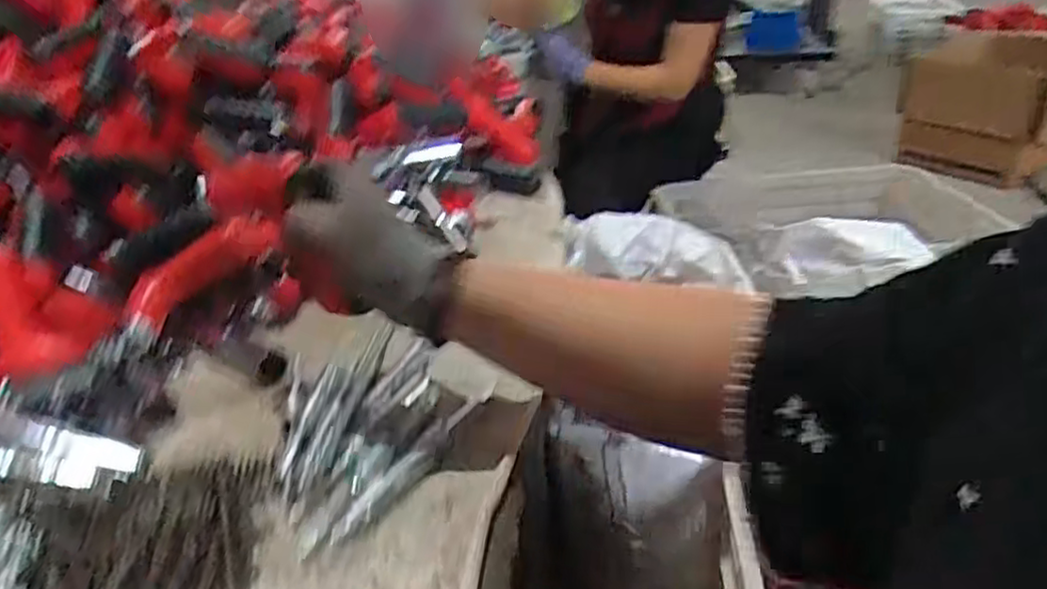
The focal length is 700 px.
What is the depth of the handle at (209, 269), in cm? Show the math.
Opposite edges: (126, 320), (268, 218)
Real size: about 14.7 cm
Size in pixels = sqrt((268 - 126)^2 + (320 - 218)^2) = 175 px
Distance from the camera = focal length * real size / size in pixels = 700 * 14.7 / 175 = 58.8 cm
